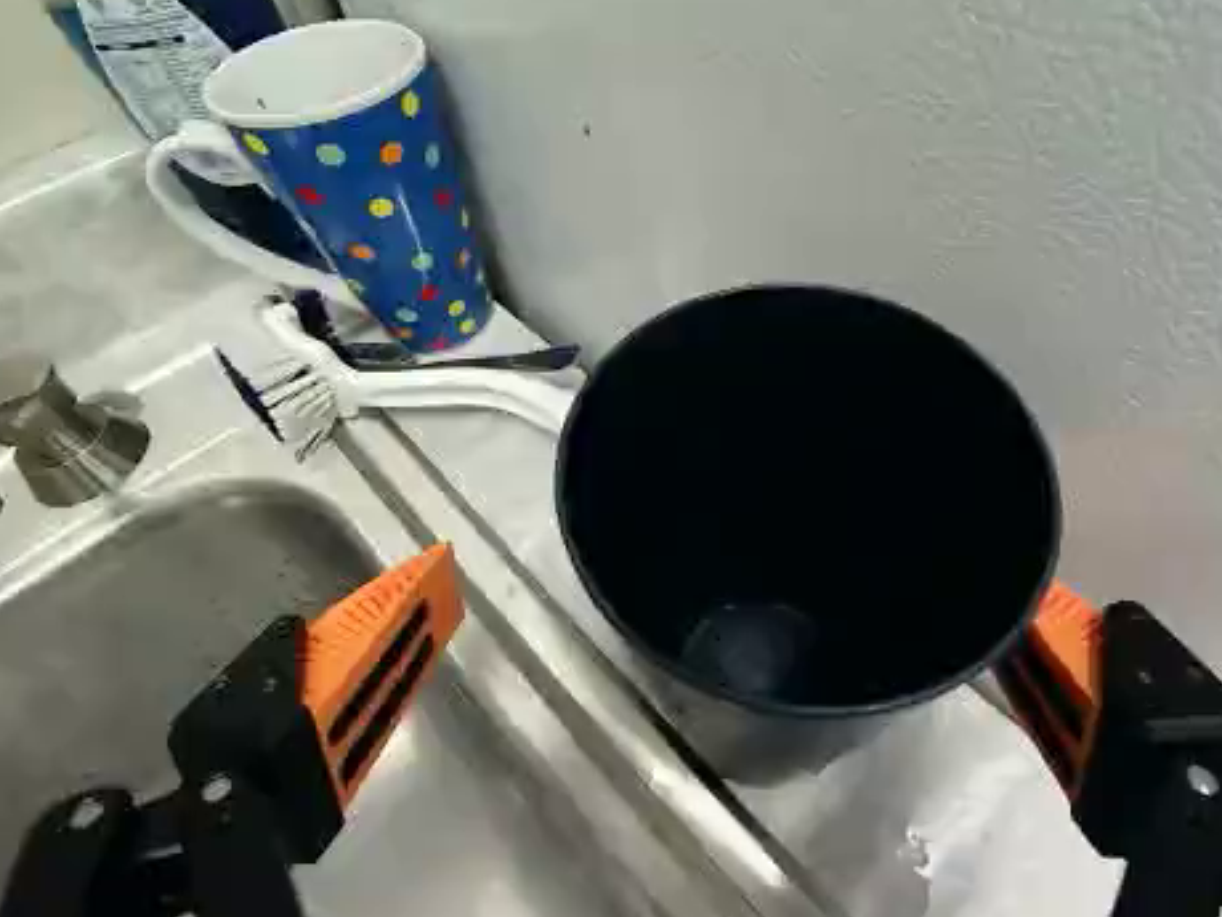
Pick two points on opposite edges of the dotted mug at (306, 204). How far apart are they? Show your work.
Physical size ≈ 12.6 cm
Opposite edges: (192, 235), (454, 165)
Size in pixels = √((454 - 192)² + (235 - 165)²) = 271 px
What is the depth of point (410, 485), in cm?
30.9
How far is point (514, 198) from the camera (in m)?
0.308
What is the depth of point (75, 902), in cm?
8.6
